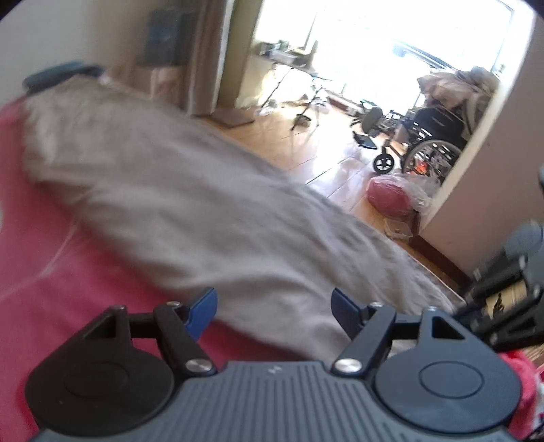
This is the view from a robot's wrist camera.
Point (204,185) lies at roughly 26.3 cm from the camera.
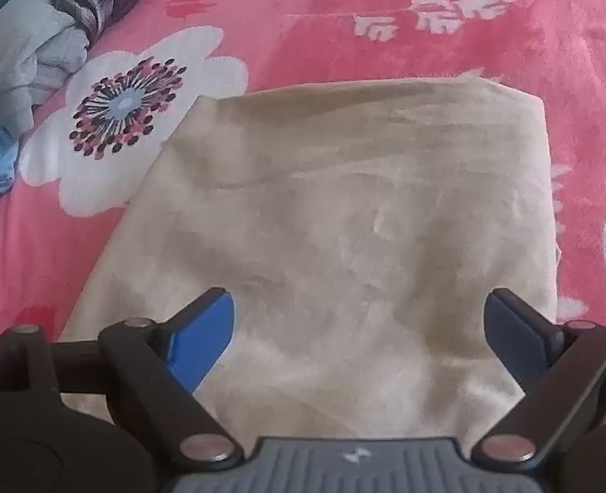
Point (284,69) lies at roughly 41.2 cm from the camera.
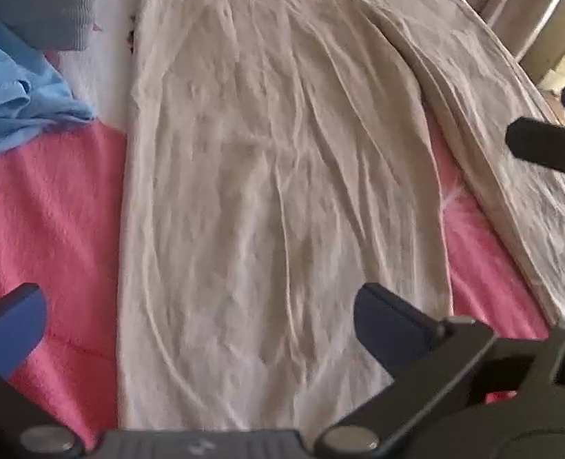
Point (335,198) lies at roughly 37.2 cm from the camera.
